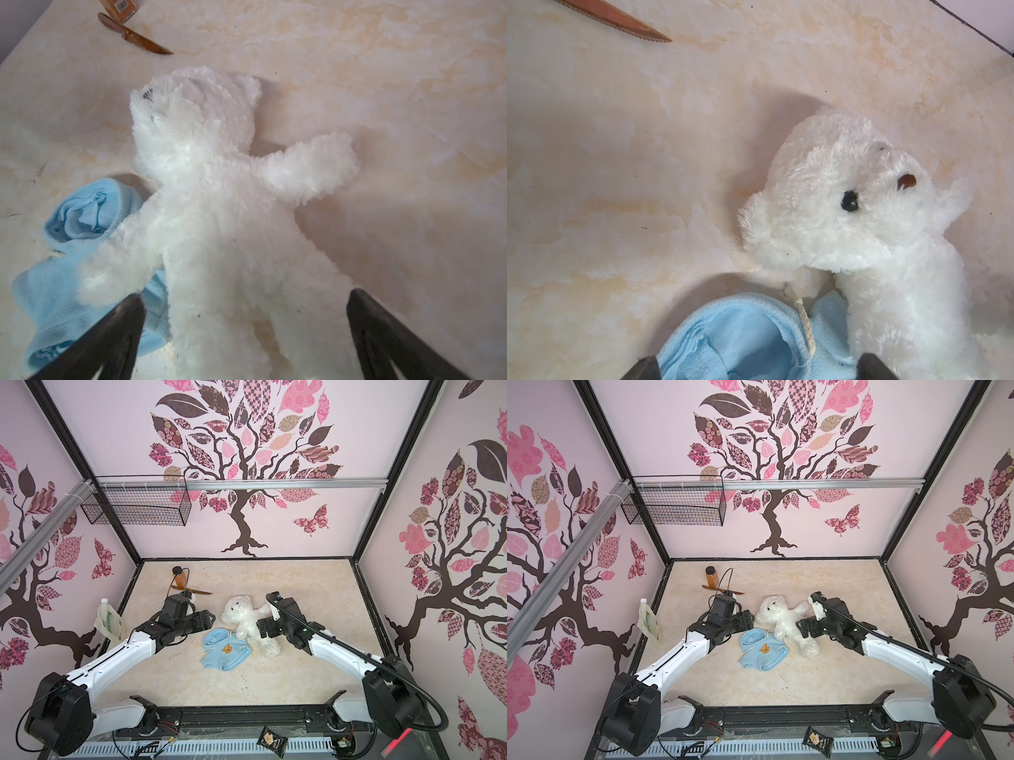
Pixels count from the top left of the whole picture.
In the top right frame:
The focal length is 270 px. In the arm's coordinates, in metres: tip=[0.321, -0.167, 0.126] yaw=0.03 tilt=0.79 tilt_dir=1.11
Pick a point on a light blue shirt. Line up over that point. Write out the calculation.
Light blue shirt: at (742, 365)
Where the gripper would land: (689, 329)
Error right in the image ≈ 0.043 m
Error up in the image ≈ -0.028 m
Image right, in the arm's axes = (cos(yaw), sin(yaw)) = (cos(0.03), sin(0.03)) = (1.000, 0.030)
Image up, in the arm's axes = (-sin(yaw), cos(yaw)) = (-0.030, 1.000)
Move = error right × image right + error up × image up = 0.043 × (1.000, 0.030) + (-0.028) × (-0.030, 1.000) = (0.044, -0.027) m
New position = tip + move = (0.321, -0.167) + (0.044, -0.027) = (0.365, -0.194) m
Length of the move = √(0.044² + (-0.027)²) = 0.052 m
Lined up before the move (within 0.02 m)? 0.052 ≥ 0.02, so no
